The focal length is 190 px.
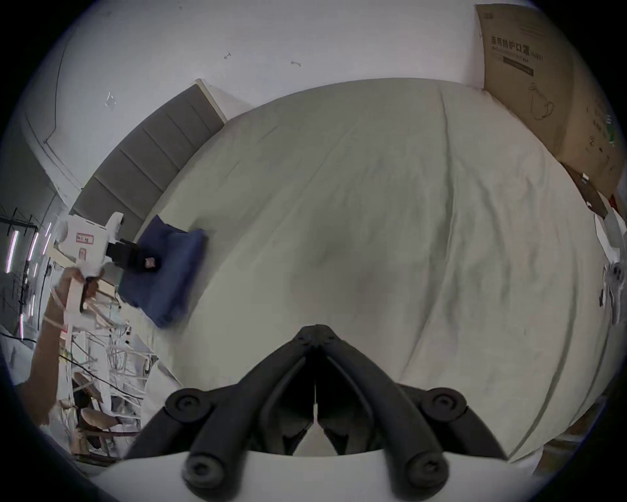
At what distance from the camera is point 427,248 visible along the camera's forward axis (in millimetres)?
183

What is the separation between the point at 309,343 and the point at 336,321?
0.335 feet

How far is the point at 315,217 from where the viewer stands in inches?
10.06

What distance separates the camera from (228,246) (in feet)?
0.944

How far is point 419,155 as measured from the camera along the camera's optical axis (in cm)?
25.4

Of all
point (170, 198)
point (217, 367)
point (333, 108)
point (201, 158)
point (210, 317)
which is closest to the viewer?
point (217, 367)

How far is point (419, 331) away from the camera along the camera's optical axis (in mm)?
148

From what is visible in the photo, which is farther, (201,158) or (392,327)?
(201,158)

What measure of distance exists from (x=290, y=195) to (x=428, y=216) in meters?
0.211

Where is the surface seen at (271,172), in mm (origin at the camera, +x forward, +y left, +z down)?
(355, 87, -162)

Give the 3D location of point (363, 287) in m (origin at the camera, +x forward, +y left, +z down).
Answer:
(0.188, -0.053, 0.038)

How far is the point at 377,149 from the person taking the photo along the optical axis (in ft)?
0.950

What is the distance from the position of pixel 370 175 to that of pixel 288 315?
0.756 ft

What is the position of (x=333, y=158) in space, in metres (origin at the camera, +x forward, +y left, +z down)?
(0.312, -0.037, -0.169)

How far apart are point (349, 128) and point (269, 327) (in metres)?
0.422

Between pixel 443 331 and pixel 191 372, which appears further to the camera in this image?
pixel 191 372

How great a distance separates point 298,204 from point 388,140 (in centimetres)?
21.8

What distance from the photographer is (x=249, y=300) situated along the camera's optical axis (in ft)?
0.744

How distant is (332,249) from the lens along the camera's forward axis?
0.222 metres

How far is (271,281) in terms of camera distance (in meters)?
0.229

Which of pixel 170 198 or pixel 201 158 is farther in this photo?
pixel 201 158

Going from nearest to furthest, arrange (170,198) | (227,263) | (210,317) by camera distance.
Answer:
1. (210,317)
2. (227,263)
3. (170,198)

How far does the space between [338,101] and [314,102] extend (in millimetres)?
111
